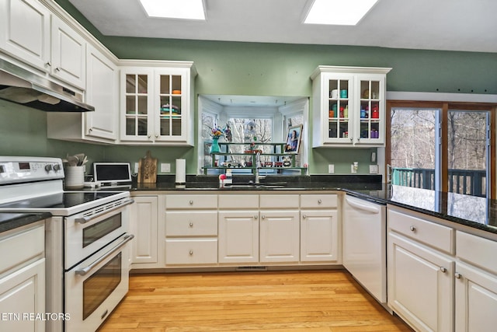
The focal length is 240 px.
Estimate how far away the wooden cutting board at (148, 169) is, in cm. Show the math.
Edge pixels: (149, 150), (146, 183)
Actual size ≈ 39.6 cm
Size in the image = √((149 - 146)² + (183 - 150)²) = 33 px
Depth = focal length × actual size / size in the image = 240 × 39.6 / 33 = 288.0 cm
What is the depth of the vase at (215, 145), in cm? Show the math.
Edge pixels: (215, 137), (215, 153)
Actual size ≈ 19.6 cm
Size in the image = 153 - 137 = 16 px
Depth = focal length × actual size / size in the image = 240 × 19.6 / 16 = 294.0 cm
